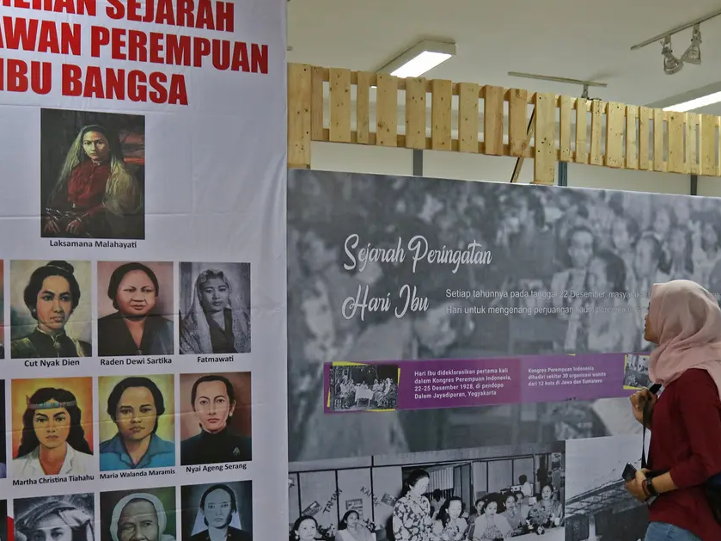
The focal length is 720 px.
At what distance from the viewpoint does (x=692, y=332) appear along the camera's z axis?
7.94 feet

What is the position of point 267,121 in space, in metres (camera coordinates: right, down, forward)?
(-0.38, -0.62, 3.00)

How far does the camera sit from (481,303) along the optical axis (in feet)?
11.2

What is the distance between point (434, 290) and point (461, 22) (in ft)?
11.3

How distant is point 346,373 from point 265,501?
2.06 feet

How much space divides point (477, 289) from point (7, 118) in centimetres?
209

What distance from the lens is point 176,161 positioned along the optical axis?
2874 mm

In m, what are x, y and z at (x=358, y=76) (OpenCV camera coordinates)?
(-0.01, -0.88, 3.27)

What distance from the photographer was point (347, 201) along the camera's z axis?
319cm

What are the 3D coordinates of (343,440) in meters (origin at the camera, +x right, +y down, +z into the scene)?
(-0.07, 0.74, 3.15)

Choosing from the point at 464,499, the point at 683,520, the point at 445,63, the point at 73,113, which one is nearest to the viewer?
the point at 683,520

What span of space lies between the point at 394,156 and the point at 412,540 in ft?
24.6

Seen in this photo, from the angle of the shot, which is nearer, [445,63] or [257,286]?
[257,286]

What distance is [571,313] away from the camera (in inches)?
141

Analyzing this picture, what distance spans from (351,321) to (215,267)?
648 millimetres

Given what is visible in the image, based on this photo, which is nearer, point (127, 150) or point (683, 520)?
point (683, 520)

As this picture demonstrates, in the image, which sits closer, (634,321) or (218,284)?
(218,284)

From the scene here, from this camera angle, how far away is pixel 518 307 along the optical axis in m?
3.48

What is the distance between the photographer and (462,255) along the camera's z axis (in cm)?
338

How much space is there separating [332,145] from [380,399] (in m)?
7.17

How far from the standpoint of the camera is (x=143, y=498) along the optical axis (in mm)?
2850

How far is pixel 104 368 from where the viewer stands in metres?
2.80

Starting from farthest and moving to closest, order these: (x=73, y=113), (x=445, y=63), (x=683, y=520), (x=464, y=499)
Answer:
(x=445, y=63)
(x=464, y=499)
(x=73, y=113)
(x=683, y=520)
